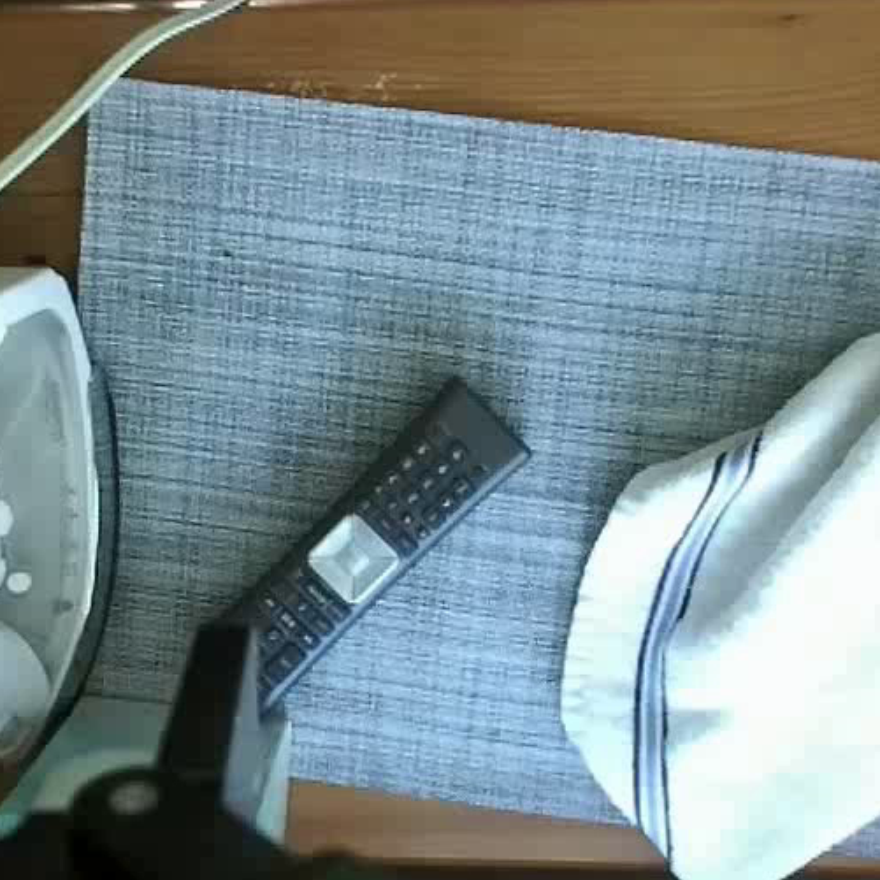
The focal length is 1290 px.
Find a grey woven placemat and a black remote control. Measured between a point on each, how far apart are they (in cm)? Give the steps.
Grey woven placemat: pixel (343, 253), depth: about 61.0 cm
Black remote control: pixel (461, 450), depth: about 59.8 cm
Offset in the image plane: about 10.9 cm
Depth offset = 61.0 - 59.8 = 1.2 cm
Total distance = sqrt(offset in the image plane^2 + depth offset^2) = sqrt(10.9^2 + 1.2^2) = 11.0 cm
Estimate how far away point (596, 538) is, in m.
0.624
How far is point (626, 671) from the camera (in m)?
0.629
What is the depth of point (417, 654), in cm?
64.5
